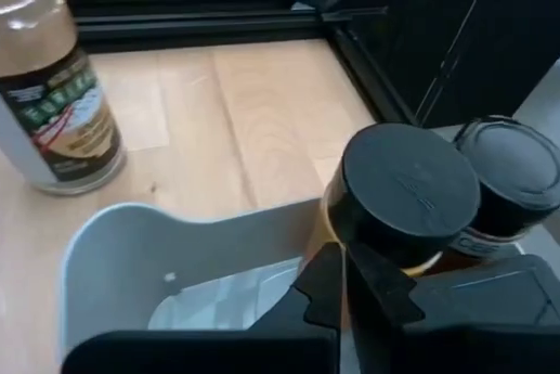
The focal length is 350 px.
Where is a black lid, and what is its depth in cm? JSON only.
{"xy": [404, 196], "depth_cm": 10.5}
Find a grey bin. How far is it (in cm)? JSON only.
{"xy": [137, 245], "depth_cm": 14.2}
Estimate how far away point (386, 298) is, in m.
0.07
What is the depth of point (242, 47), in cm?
32.4
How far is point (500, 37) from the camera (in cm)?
124.9
